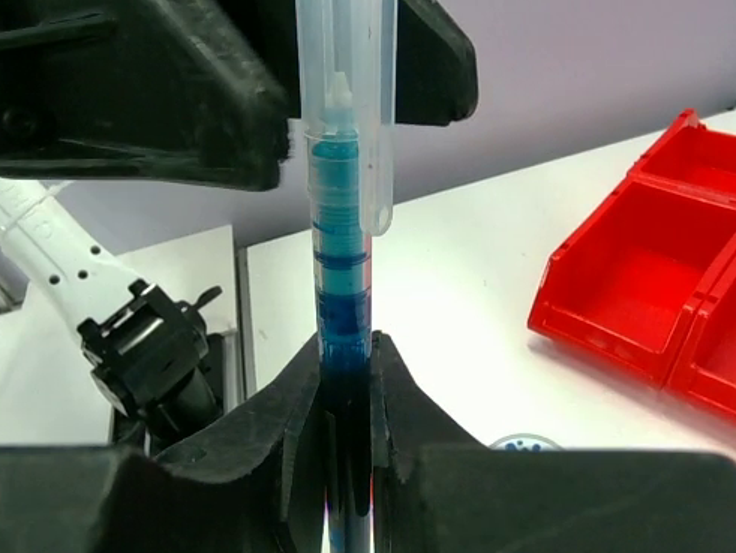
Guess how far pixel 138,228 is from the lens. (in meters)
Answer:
0.735 meters.
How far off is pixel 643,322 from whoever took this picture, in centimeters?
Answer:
51.7 centimeters.
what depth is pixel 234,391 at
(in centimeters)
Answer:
55.2 centimeters.
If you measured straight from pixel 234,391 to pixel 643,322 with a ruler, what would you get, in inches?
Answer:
14.8 inches.
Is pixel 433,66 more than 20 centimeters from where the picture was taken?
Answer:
No.
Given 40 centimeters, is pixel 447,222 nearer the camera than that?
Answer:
No.
